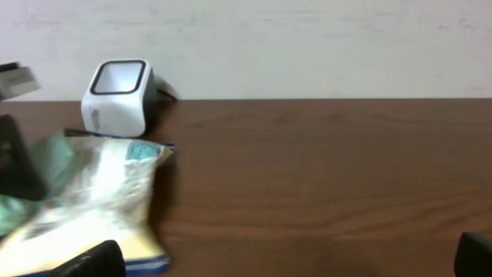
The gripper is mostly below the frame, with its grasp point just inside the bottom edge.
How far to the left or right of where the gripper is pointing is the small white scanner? Left: 23.6 cm
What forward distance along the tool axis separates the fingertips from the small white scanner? 37.8 cm
